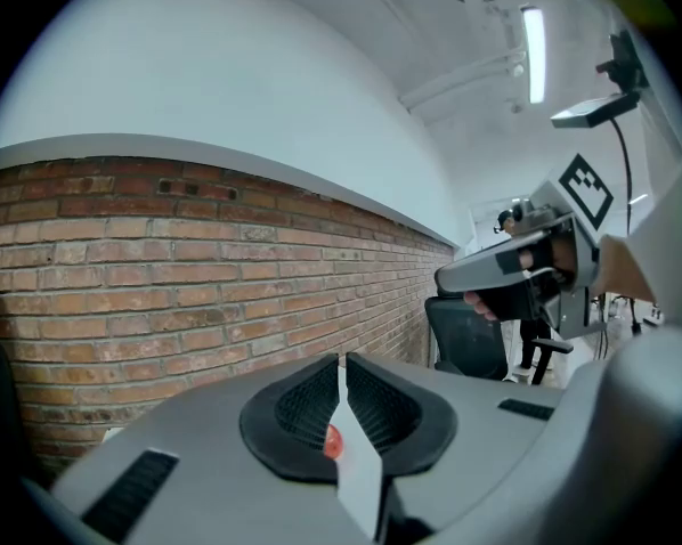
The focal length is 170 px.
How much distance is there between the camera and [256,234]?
0.480 m

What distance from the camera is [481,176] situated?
215.8 cm

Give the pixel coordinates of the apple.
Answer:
(333, 445)

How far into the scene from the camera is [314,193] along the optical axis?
633 mm

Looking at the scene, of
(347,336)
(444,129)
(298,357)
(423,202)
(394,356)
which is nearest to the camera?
(298,357)

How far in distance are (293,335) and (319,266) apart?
266mm

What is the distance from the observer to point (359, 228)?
0.817 metres

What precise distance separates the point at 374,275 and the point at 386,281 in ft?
0.375

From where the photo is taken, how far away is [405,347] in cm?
109.2

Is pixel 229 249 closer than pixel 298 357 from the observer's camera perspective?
Yes

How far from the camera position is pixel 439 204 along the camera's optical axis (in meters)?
1.521

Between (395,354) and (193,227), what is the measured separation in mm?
1147

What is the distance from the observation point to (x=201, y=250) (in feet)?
1.223

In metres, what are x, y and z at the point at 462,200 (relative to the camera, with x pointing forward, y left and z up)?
(2.483, -2.092, 1.269)

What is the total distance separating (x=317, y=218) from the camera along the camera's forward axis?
0.644m

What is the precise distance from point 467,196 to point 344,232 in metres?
2.944

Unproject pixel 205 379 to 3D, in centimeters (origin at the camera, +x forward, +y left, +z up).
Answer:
(34.2, 35.9, -28.0)

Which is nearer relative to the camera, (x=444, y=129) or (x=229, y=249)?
(x=229, y=249)
